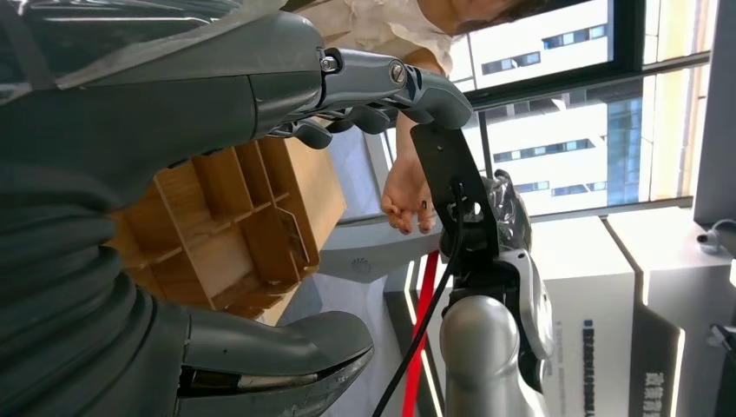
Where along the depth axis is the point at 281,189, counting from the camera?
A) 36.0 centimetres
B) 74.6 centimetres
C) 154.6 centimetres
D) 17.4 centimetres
A) 36.0 centimetres
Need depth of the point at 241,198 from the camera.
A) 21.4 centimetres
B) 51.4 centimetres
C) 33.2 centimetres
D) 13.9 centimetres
C) 33.2 centimetres
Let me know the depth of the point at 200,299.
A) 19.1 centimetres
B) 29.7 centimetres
B) 29.7 centimetres
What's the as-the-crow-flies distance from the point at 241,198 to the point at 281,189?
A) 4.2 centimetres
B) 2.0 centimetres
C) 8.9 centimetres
A) 4.2 centimetres
